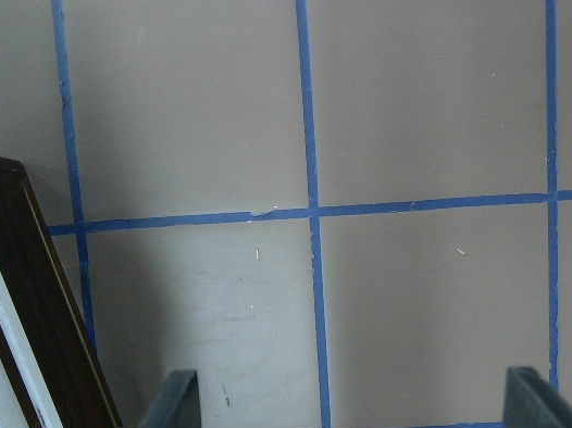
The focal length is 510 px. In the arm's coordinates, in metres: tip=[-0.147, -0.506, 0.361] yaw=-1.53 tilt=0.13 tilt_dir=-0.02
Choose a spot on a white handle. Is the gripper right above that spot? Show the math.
White handle: at (50, 424)
Where the gripper would land: (331, 270)
Offset right in the picture: about -0.204 m
Offset up in the picture: about -0.093 m
Picture right, in the arm's axes = (cos(yaw), sin(yaw)) = (cos(-1.53), sin(-1.53)) = (0.041, -0.999)
Picture up, in the arm's axes = (-sin(yaw), cos(yaw)) = (0.999, 0.041)
Move = offset right * picture right + offset up * picture up = -0.204 * (0.041, -0.999) + (-0.093) * (0.999, 0.041) = (-0.101, 0.200) m
New position = tip + move = (-0.147, -0.506) + (-0.101, 0.200) = (-0.248, -0.306) m
Length of the move = sqrt((-0.101)^2 + 0.200^2) = 0.224 m
Lined up (within 0.02 m)? 0.224 >= 0.02, so no
